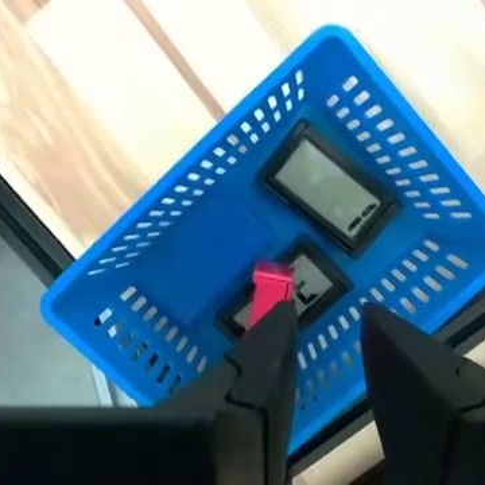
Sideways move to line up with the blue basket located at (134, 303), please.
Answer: left: 3.3 inches
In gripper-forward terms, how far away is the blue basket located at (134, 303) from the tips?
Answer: 3.4 inches
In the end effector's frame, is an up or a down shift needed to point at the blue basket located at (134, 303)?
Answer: down
